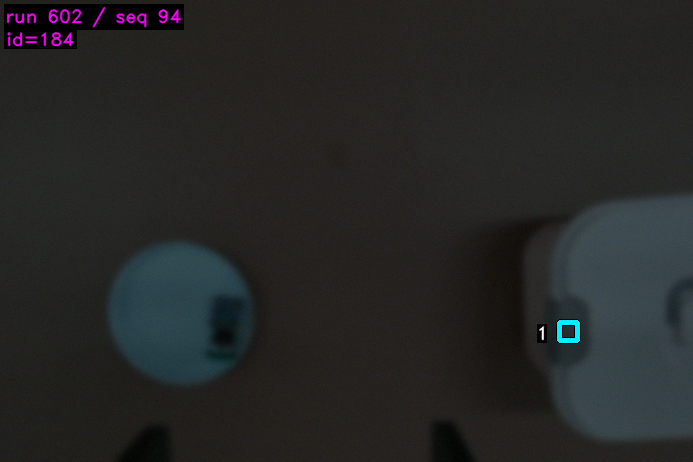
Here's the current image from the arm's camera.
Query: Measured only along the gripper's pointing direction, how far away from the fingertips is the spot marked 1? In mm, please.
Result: Looks like 248 mm.
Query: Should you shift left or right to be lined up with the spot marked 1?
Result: Pretty sure it's right.
